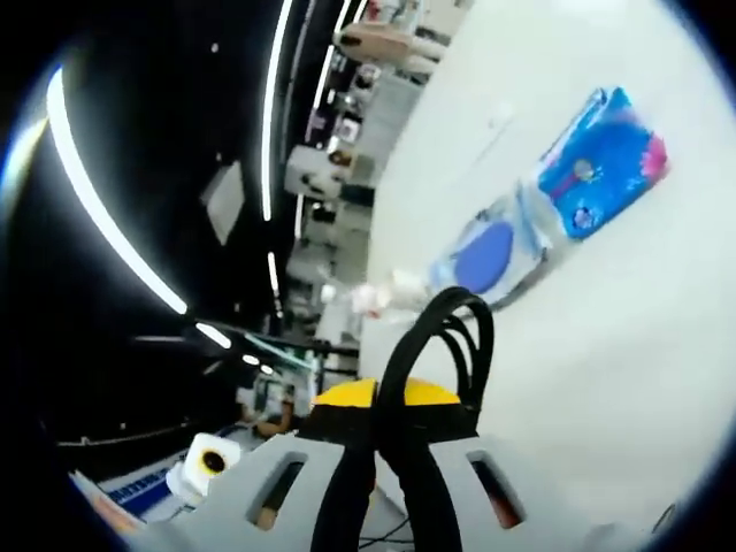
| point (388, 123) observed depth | 96.6 cm |
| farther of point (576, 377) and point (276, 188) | Point (276, 188) |
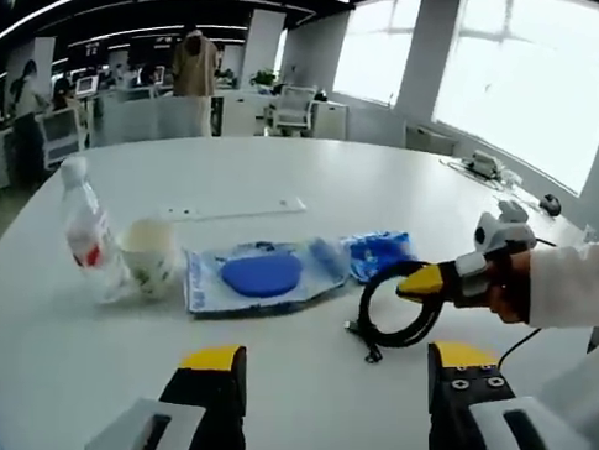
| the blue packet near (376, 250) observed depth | 40.3 cm |
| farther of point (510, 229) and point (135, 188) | Point (135, 188) |
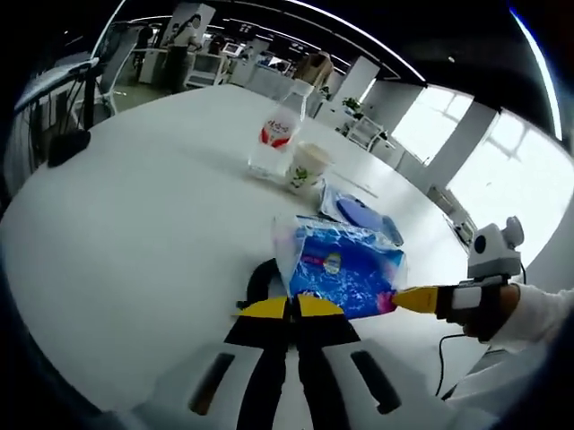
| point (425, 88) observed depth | 292.8 cm |
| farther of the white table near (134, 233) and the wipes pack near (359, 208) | The wipes pack |
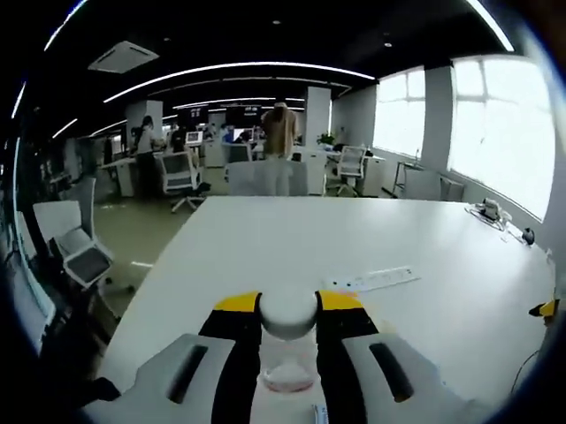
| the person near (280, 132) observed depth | 236.6 cm |
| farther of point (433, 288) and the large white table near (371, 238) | The large white table near (371, 238) |
